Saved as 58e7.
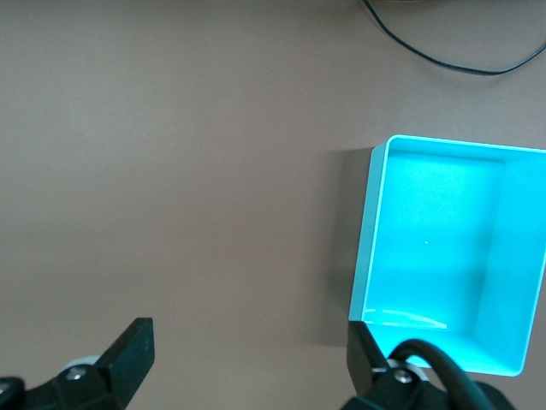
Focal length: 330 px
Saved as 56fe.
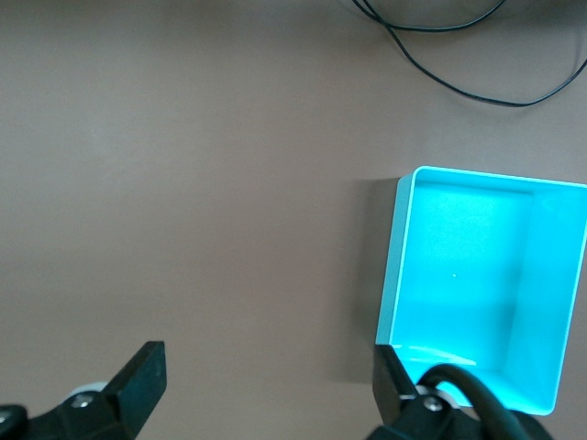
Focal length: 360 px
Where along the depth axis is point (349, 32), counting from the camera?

That's 54.1 centimeters.

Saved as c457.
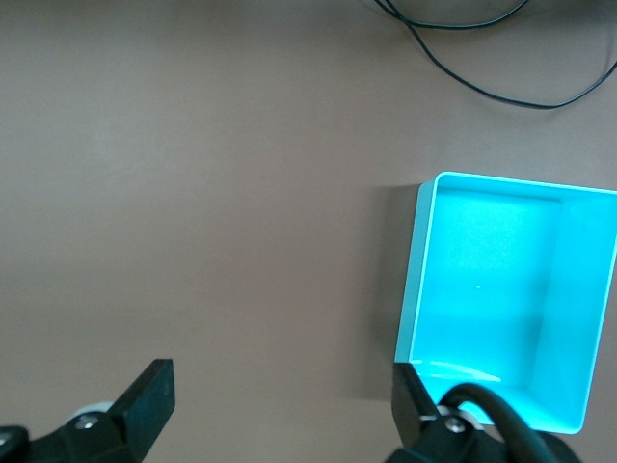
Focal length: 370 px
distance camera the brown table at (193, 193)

It's 55.9 centimeters away.

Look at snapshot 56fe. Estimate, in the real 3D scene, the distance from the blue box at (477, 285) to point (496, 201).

Close to 13.9 centimeters.

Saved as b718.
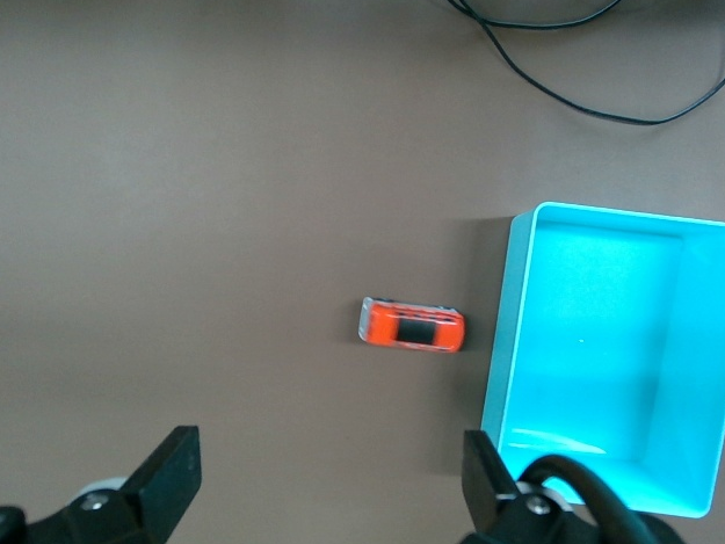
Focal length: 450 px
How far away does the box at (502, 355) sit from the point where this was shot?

Maybe 52.3 centimeters.

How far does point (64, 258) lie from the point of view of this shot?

I'd say 56.4 centimeters.

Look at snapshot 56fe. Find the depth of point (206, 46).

It's roughly 54.2 centimeters from the lens.

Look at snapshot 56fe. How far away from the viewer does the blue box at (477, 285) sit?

Close to 57.3 centimeters.

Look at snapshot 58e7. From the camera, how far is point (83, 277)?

Point (83, 277) sits about 55.9 centimeters away.

